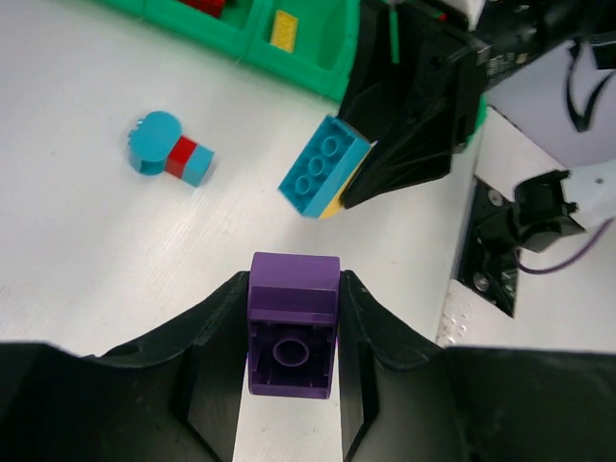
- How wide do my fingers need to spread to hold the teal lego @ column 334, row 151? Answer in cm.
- 3.6 centimetres.
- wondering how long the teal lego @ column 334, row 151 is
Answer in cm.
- 6.4 centimetres.
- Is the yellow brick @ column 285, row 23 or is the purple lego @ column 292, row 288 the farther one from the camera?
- The yellow brick.
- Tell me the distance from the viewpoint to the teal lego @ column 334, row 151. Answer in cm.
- 24.1 centimetres.
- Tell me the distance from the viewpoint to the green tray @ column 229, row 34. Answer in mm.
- 444 millimetres.
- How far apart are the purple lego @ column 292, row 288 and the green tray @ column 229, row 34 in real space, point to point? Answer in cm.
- 41.8 centimetres.
